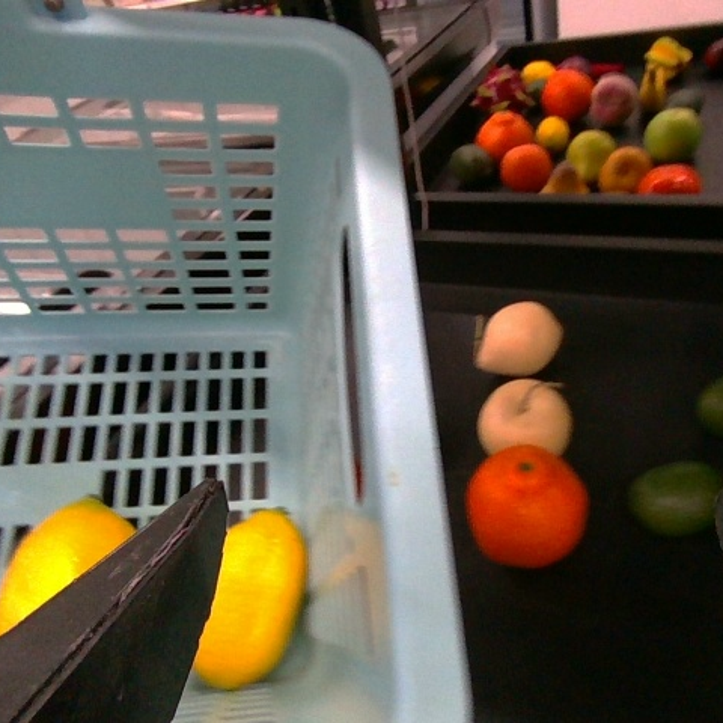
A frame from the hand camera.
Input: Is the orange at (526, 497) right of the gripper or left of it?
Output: From what I can see, right.
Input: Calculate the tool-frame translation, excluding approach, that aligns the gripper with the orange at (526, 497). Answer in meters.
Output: Move the gripper 0.077 meters right and 0.251 meters down.
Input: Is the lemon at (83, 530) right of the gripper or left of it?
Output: From what I can see, left.
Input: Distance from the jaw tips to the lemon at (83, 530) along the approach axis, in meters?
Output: Still 0.136 meters.
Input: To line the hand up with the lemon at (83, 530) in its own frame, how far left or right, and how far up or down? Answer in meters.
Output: In the gripper's frame, pointing the fingers straight at the lemon at (83, 530) calls for a shift of 0.171 meters left and 0.144 meters down.
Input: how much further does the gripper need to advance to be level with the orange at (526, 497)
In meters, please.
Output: Around 0.278 meters to go.
